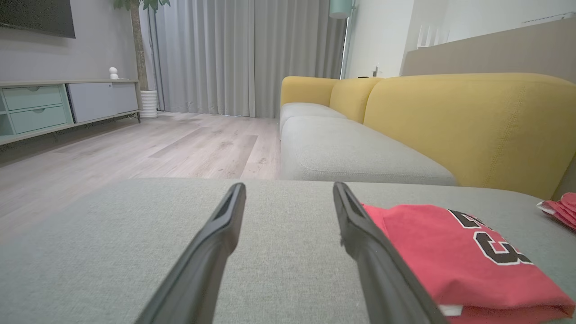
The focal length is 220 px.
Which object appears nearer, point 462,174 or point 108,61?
point 462,174

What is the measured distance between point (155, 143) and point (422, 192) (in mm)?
2058

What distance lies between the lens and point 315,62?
3380mm

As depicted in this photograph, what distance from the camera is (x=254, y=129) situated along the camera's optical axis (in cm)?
267.9

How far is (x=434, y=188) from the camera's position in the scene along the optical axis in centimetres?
50.0

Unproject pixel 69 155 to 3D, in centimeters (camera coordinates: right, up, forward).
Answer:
(-156.9, 11.9, 151.0)

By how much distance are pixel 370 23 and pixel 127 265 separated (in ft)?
9.734

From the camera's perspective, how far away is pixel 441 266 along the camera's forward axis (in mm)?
216

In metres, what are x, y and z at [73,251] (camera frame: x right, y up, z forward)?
(-0.253, -0.094, 0.247)

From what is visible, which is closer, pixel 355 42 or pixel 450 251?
pixel 450 251

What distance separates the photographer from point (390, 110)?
4.186 feet

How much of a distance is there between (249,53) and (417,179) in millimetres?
3308

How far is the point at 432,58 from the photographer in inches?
54.32

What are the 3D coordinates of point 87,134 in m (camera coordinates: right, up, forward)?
(-1.912, 0.355, 2.021)

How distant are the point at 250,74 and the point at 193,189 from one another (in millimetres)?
3352

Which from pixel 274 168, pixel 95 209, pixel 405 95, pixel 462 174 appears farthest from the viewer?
pixel 274 168

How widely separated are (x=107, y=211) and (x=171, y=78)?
372.1 cm

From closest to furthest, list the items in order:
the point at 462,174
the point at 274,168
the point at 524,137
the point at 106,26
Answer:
the point at 524,137 → the point at 462,174 → the point at 274,168 → the point at 106,26

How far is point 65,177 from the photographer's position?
3.901 ft

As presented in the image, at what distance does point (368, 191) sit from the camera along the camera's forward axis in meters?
0.457

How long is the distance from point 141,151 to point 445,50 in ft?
7.182

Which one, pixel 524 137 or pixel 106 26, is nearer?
pixel 524 137

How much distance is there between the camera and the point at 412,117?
1.054m
